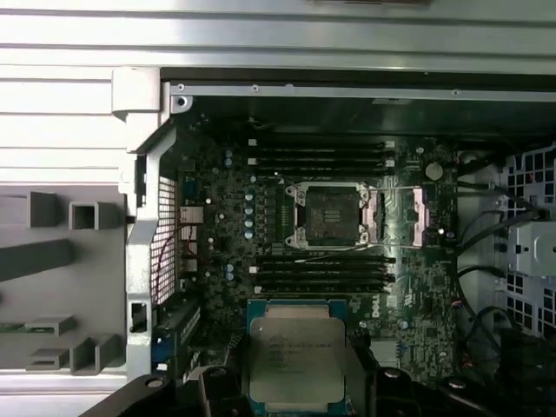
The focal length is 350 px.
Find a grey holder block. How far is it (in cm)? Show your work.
Position in the image: (97, 216)
Endpoints: (69, 215), (121, 215)
Span in the image = 121 - 69 = 52 px
True span ≈ 5.4 cm
Depth = focal length · true span / span in the image = 350 · 5.4 / 52 = 36.3 cm
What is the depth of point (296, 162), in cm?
37.9
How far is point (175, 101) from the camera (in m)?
0.23
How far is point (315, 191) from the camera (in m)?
0.38
